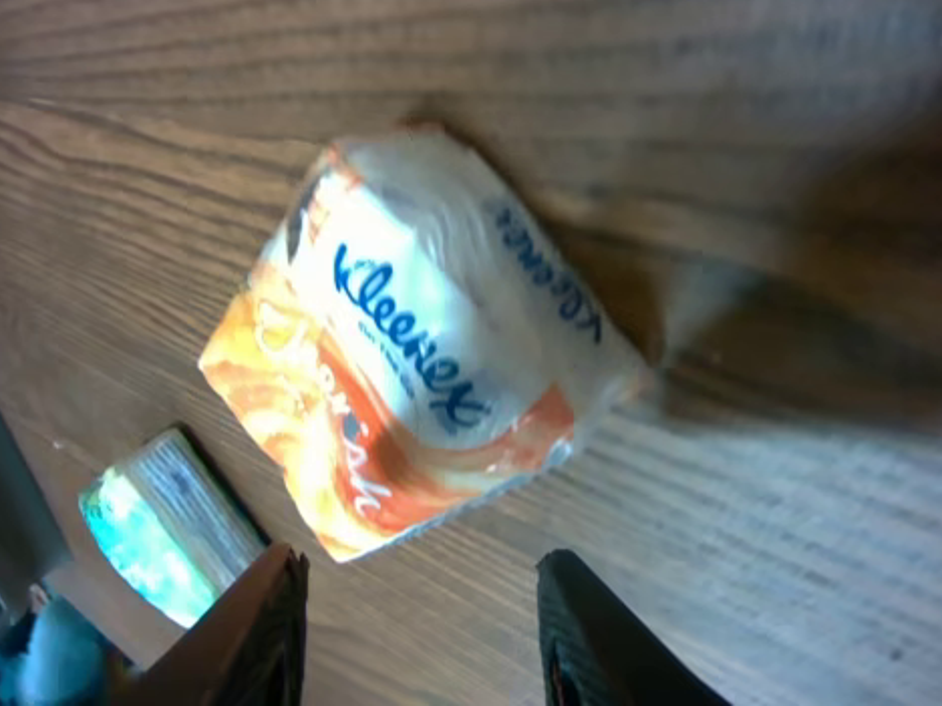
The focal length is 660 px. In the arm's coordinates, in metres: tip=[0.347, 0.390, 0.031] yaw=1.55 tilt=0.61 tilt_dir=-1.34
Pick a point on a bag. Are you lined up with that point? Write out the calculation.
Bag: at (419, 361)
Going straight down, the gripper lands at: (554, 439)
Gap right in the picture ≈ -0.006 m
Gap up in the picture ≈ 0.034 m
Picture right, in the arm's axes = (cos(yaw), sin(yaw)) = (cos(1.55), sin(1.55)) = (0.021, 1.000)
Picture up, in the arm's axes = (-sin(yaw), cos(yaw)) = (-1.000, 0.021)
Move = gap right * picture right + gap up * picture up = -0.006 * (0.021, 1.000) + 0.034 * (-1.000, 0.021) = (-0.034, -0.005) m
Goal = tip + move = (0.347, 0.390) + (-0.034, -0.005) = (0.313, 0.385) m
Distance to move = sqrt((-0.034)^2 + (-0.005)^2) = 0.034 m
Lined up (within 0.02 m)? 0.034 >= 0.02, so no
